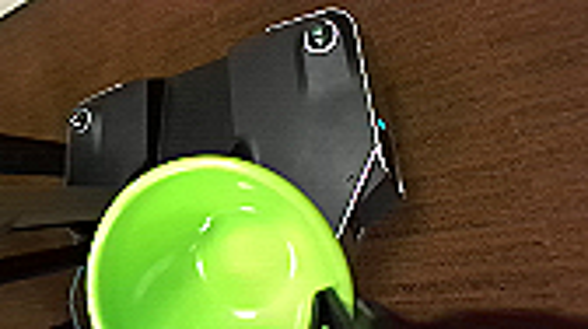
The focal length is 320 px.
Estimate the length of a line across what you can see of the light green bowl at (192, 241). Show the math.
Actual span ~ 11.4 cm
Endpoints: (92, 241), (334, 241)
Span in the image = 334 - 92 = 242 px
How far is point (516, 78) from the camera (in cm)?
62.5
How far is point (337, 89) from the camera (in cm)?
47.2
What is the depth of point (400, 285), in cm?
68.0
